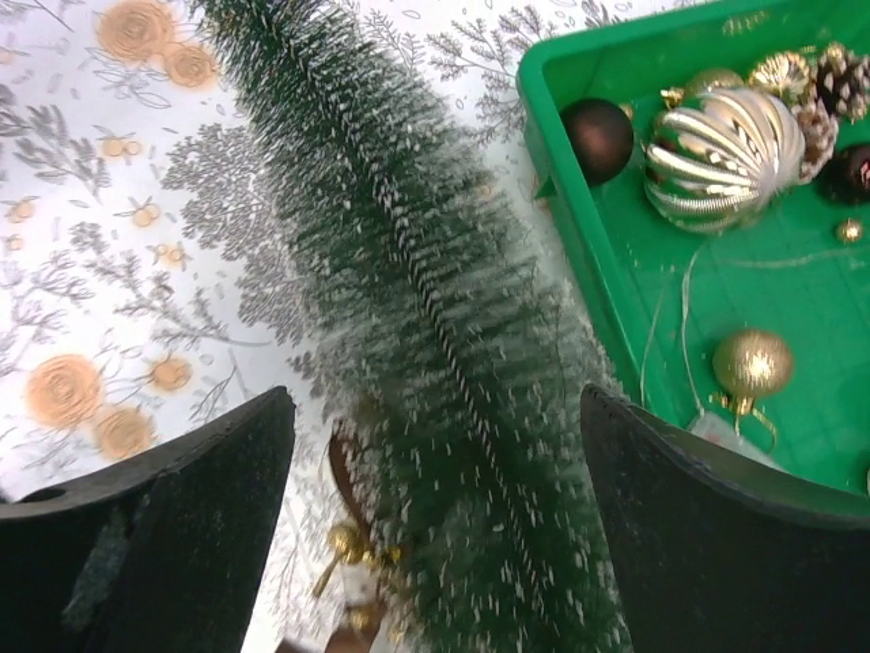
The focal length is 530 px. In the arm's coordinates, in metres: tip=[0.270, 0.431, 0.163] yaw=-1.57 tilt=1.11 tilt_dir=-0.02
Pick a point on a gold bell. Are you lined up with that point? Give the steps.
Gold bell: pixel (347, 536)
Going straight down, the gripper lands at: (426, 430)
Gap right in the picture ~ -0.038 m
Gap up in the picture ~ -0.051 m
Picture right, in the arm's axes = (cos(yaw), sin(yaw)) = (cos(-1.57), sin(-1.57)) = (0.001, -1.000)
Picture up, in the arm's axes = (-sin(yaw), cos(yaw)) = (1.000, 0.001)
Move = gap right * picture right + gap up * picture up = -0.038 * (0.001, -1.000) + (-0.051) * (1.000, 0.001) = (-0.051, 0.038) m
Target = tip + move = (0.270, 0.431) + (-0.051, 0.038) = (0.219, 0.469) m
Distance to move = sqrt((-0.051)**2 + 0.038**2) = 0.064 m
Lined up (within 0.02 m)? 0.064 >= 0.02, so no
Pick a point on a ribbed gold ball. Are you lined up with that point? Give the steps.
Ribbed gold ball: pixel (721, 150)
Going straight down, the gripper lands at: (426, 430)
Gap right in the picture ~ 0.142 m
Gap up in the picture ~ 0.129 m
Picture right, in the arm's axes = (cos(yaw), sin(yaw)) = (cos(-1.57), sin(-1.57)) = (0.001, -1.000)
Picture up, in the arm's axes = (-sin(yaw), cos(yaw)) = (1.000, 0.001)
Move = gap right * picture right + gap up * picture up = 0.142 * (0.001, -1.000) + 0.129 * (1.000, 0.001) = (0.129, -0.142) m
Target = tip + move = (0.270, 0.431) + (0.129, -0.142) = (0.399, 0.289) m
Distance to move = sqrt(0.129**2 + (-0.142)**2) = 0.192 m
Lined up (within 0.02 m)? 0.192 >= 0.02, so no
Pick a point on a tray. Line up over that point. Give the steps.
Tray: pixel (804, 393)
Going straight down, the gripper lands at: (426, 430)
Gap right in the picture ~ 0.219 m
Gap up in the picture ~ 0.020 m
Picture right, in the arm's axes = (cos(yaw), sin(yaw)) = (cos(-1.57), sin(-1.57)) = (0.001, -1.000)
Picture up, in the arm's axes = (-sin(yaw), cos(yaw)) = (1.000, 0.001)
Move = gap right * picture right + gap up * picture up = 0.219 * (0.001, -1.000) + 0.020 * (1.000, 0.001) = (0.020, -0.219) m
Target = tip + move = (0.270, 0.431) + (0.020, -0.219) = (0.290, 0.212) m
Distance to move = sqrt(0.020**2 + (-0.219)**2) = 0.220 m
Lined up to begin with (within 0.02 m)? 0.220 >= 0.02, so no
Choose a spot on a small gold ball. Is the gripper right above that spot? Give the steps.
Small gold ball: pixel (752, 365)
Going straight down, the gripper lands at: (426, 430)
Gap right in the picture ~ 0.168 m
Gap up in the picture ~ 0.031 m
Picture right, in the arm's axes = (cos(yaw), sin(yaw)) = (cos(-1.57), sin(-1.57)) = (0.001, -1.000)
Picture up, in the arm's axes = (-sin(yaw), cos(yaw)) = (1.000, 0.001)
Move = gap right * picture right + gap up * picture up = 0.168 * (0.001, -1.000) + 0.031 * (1.000, 0.001) = (0.031, -0.168) m
Target = tip + move = (0.270, 0.431) + (0.031, -0.168) = (0.301, 0.263) m
Distance to move = sqrt(0.031**2 + (-0.168)**2) = 0.171 m
Lined up (within 0.02 m)? 0.171 >= 0.02, so no
